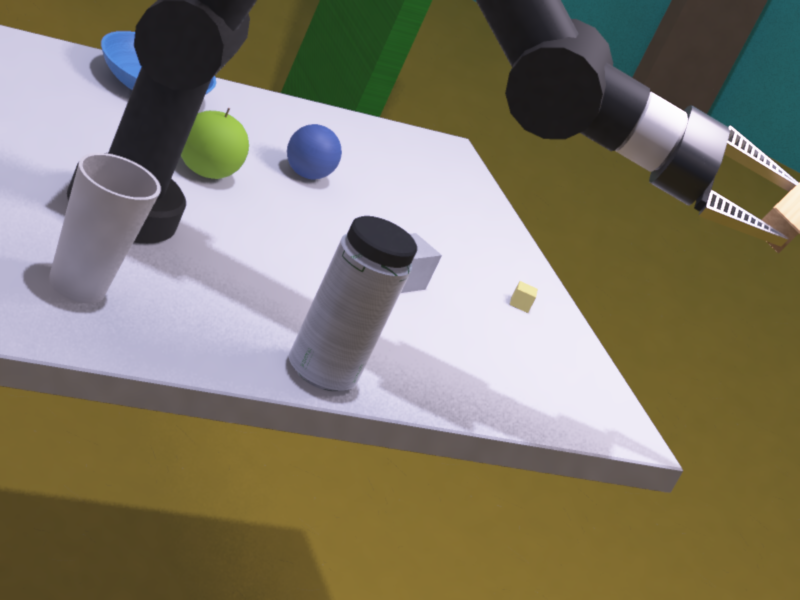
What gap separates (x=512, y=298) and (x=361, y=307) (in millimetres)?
364

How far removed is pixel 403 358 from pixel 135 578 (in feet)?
2.703

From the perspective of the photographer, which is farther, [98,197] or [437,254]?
[437,254]

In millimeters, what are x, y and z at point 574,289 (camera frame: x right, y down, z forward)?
(328, -20, 3827)

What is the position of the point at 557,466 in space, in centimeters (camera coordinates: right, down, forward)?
(14.3, 15.1, 184.4)

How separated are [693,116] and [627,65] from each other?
10.824 feet

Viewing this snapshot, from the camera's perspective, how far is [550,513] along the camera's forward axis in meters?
3.095

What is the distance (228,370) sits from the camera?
1.714m

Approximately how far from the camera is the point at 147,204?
1671mm

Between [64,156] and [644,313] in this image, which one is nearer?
[64,156]

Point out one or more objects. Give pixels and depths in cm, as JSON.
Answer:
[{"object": "jar", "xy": [353, 303], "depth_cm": 170.5}, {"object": "block", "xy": [523, 296], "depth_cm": 203.5}]

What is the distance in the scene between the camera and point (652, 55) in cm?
473.9

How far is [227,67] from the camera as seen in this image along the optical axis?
4.054 m

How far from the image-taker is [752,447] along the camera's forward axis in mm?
3566

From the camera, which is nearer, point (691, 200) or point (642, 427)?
point (691, 200)

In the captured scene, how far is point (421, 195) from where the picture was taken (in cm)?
218.3

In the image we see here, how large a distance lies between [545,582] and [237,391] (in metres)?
1.323

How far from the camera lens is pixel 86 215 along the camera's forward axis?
166.6 cm
